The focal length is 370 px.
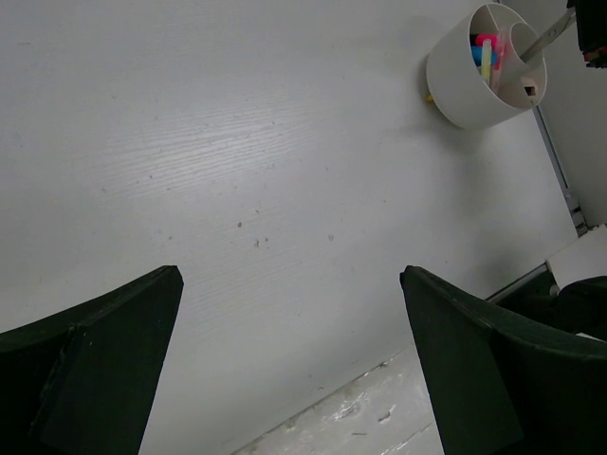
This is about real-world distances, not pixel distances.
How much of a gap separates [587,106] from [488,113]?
0.311 m

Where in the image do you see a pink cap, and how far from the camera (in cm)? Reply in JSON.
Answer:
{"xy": [487, 41], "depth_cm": 43.7}

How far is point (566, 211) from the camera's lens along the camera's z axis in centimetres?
63.7

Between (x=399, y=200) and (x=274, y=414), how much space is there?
295 mm

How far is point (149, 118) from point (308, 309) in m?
0.257

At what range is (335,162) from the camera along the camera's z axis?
17.77 inches

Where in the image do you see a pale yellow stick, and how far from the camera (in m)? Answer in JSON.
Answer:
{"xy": [487, 63], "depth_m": 0.442}

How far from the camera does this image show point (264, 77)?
1.402 feet

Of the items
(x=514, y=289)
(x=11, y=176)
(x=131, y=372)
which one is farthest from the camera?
(x=514, y=289)

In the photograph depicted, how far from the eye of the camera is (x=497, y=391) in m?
0.078

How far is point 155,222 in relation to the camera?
355 millimetres

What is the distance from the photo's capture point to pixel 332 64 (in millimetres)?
471

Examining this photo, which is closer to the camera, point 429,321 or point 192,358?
point 429,321

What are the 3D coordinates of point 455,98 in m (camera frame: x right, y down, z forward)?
(0.198, -0.179, 0.489)

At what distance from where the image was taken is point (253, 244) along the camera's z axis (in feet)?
1.289

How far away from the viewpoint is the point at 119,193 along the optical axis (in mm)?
345

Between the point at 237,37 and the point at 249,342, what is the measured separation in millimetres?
338

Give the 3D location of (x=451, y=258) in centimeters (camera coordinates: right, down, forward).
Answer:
(20.0, 3.5, 50.8)

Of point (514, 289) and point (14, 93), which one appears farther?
point (514, 289)
